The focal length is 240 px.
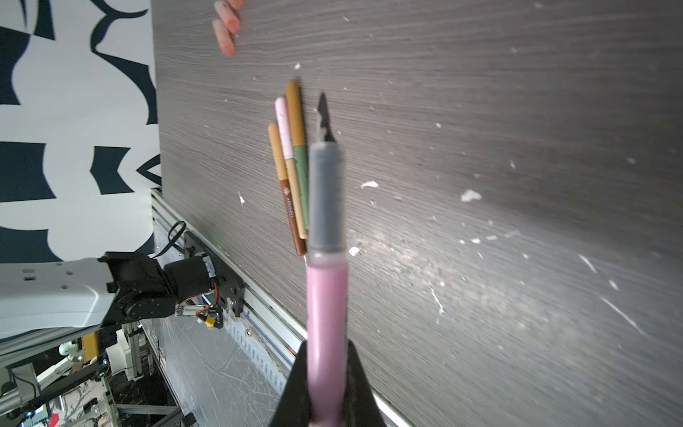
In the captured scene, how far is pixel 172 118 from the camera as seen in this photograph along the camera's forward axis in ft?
1.498

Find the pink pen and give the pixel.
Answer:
[327, 295]

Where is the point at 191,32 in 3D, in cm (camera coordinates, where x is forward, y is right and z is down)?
(36.1, -20.8, -25.7)

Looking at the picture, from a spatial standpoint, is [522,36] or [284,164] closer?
[522,36]

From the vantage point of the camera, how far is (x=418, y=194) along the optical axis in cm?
18.0

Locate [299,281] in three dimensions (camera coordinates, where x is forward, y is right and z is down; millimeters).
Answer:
(286, -37, 73)

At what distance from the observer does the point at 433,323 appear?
0.613ft

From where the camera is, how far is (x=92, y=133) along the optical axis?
0.484m

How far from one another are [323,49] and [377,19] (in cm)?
5.5

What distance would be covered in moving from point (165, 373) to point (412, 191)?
3.177ft

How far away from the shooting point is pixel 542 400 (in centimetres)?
14.9

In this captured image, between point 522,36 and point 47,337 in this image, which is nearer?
point 522,36

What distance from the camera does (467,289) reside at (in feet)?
0.549

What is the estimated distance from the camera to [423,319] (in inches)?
7.55

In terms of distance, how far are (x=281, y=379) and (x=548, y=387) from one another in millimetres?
299

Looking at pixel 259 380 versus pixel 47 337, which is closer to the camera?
pixel 47 337

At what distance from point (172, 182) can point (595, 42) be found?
603 millimetres

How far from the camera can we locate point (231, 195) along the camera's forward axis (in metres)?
0.359
